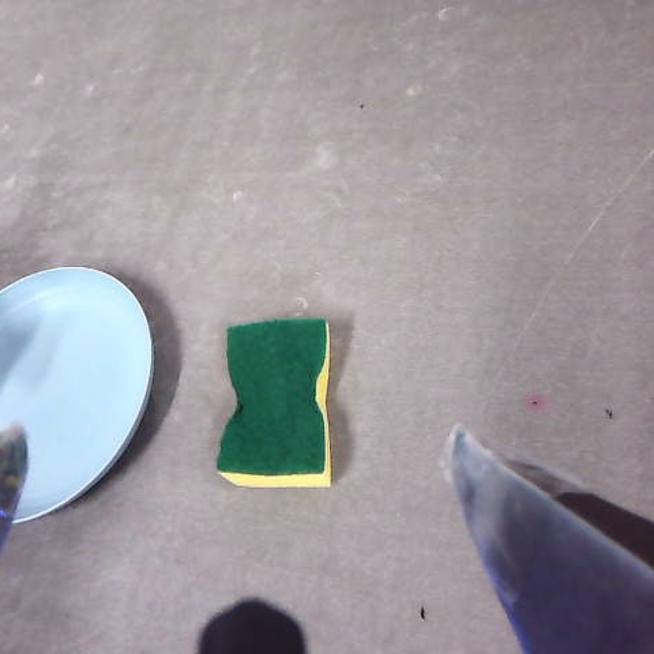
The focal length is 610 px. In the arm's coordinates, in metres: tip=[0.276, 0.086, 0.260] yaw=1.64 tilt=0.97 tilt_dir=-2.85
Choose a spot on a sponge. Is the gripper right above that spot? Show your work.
Sponge: pixel (275, 446)
Spot straight below the gripper: (378, 609)
Gap right in the picture: about -0.044 m
Gap up in the picture: about 0.082 m
Picture right, in the arm's axes = (cos(yaw), sin(yaw)) = (cos(1.64), sin(1.64)) = (-0.069, 0.998)
Picture up, in the arm's axes = (-sin(yaw), cos(yaw)) = (-0.998, -0.069)
Move = gap right * picture right + gap up * picture up = -0.044 * (-0.069, 0.998) + 0.082 * (-0.998, -0.069) = (-0.079, -0.050) m
Goal = tip + move = (0.276, 0.086) + (-0.079, -0.050) = (0.197, 0.036) m
Distance to move = sqrt((-0.079)^2 + (-0.050)^2) = 0.093 m
Lined up (within 0.02 m)? 0.093 >= 0.02, so no
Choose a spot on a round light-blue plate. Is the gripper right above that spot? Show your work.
Round light-blue plate: pixel (60, 339)
Spot straight below the gripper: (378, 609)
Gap right in the picture: about -0.225 m
Gap up in the picture: about 0.200 m
Picture right, in the arm's axes = (cos(yaw), sin(yaw)) = (cos(1.64), sin(1.64)) = (-0.069, 0.998)
Picture up, in the arm's axes = (-sin(yaw), cos(yaw)) = (-0.998, -0.069)
Move = gap right * picture right + gap up * picture up = -0.225 * (-0.069, 0.998) + 0.200 * (-0.998, -0.069) = (-0.184, -0.238) m
Goal = tip + move = (0.276, 0.086) + (-0.184, -0.238) = (0.092, -0.152) m
Distance to move = sqrt((-0.184)^2 + (-0.238)^2) = 0.301 m
Lined up (within 0.02 m)? 0.301 >= 0.02, so no
